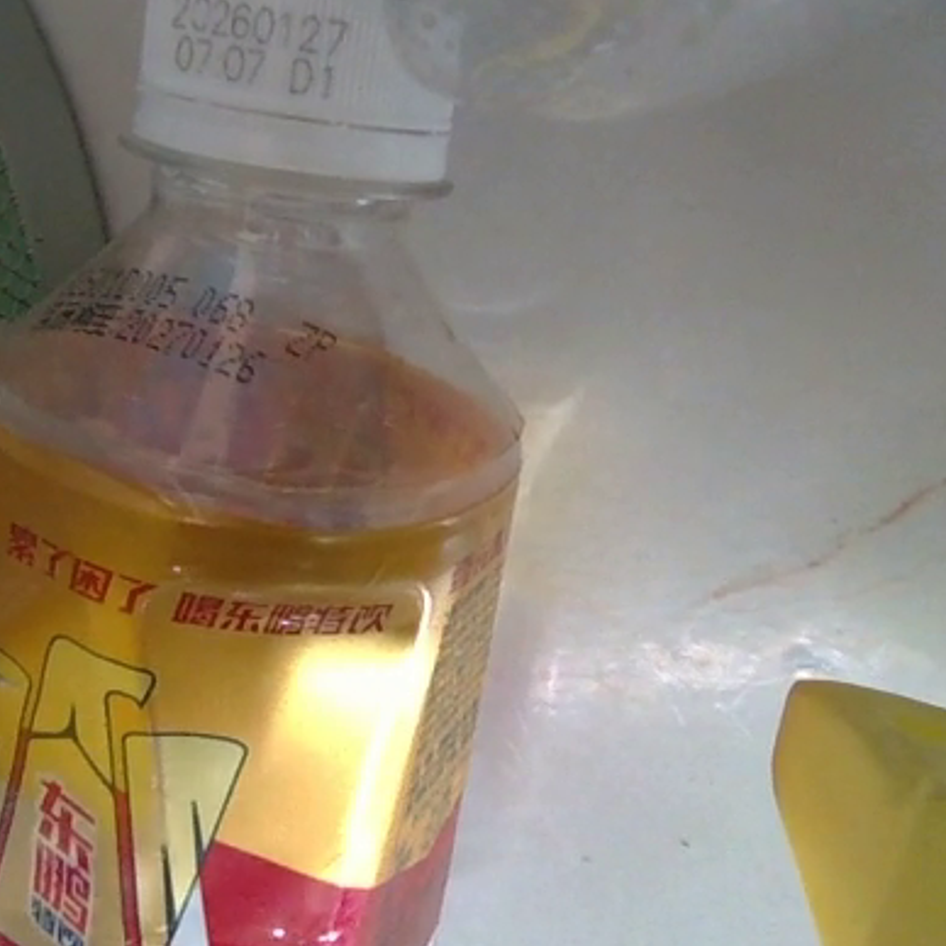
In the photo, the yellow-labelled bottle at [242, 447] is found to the left of the gripper.
